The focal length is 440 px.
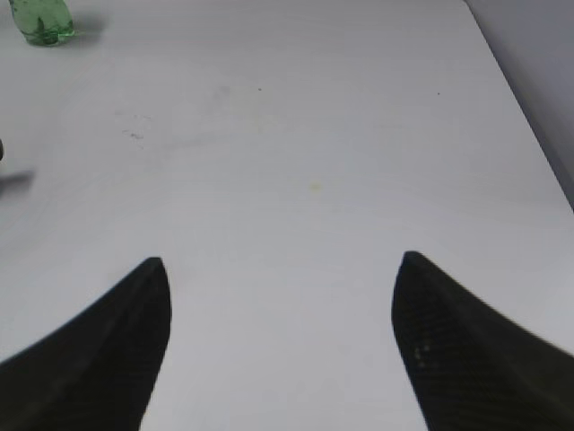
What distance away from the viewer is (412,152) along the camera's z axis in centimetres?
43.1

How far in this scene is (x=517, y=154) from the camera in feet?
1.42

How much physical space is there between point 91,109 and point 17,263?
0.584ft

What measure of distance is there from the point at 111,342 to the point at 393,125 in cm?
40.9

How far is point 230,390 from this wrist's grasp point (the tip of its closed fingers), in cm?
20.3

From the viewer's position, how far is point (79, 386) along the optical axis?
69mm

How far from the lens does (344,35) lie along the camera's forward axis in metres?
0.55

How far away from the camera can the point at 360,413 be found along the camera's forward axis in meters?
0.29

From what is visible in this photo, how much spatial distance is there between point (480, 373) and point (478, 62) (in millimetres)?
519

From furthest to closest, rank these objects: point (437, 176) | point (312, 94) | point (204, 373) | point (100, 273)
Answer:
1. point (312, 94)
2. point (437, 176)
3. point (100, 273)
4. point (204, 373)

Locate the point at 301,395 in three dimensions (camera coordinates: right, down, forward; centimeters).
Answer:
(0.8, 13.0, 29.3)

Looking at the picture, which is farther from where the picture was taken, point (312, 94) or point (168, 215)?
point (312, 94)

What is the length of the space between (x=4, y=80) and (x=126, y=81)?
5.06 inches

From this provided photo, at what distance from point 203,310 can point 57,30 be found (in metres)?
0.38

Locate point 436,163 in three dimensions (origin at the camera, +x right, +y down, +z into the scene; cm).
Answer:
(14.1, -3.4, 42.3)

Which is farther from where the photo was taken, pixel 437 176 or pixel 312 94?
pixel 312 94

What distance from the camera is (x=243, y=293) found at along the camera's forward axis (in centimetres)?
33.5

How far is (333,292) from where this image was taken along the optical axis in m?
0.34

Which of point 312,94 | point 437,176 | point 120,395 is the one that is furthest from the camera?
point 312,94

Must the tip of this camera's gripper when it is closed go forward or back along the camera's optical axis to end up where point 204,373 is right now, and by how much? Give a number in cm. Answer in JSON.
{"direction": "forward", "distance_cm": 17.8}

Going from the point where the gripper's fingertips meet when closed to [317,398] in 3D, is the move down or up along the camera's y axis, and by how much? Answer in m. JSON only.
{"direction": "down", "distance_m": 0.106}

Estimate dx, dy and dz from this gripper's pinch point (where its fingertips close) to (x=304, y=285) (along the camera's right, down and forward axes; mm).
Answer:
(13, 41, 220)

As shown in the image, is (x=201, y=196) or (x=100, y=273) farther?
(x=201, y=196)

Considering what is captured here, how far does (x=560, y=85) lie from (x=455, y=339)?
1.600 feet

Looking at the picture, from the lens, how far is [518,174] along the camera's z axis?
1.370 feet

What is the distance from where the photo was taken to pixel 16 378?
0.222 ft

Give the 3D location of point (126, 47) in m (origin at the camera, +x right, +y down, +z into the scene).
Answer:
(-0.190, -0.177, 0.516)
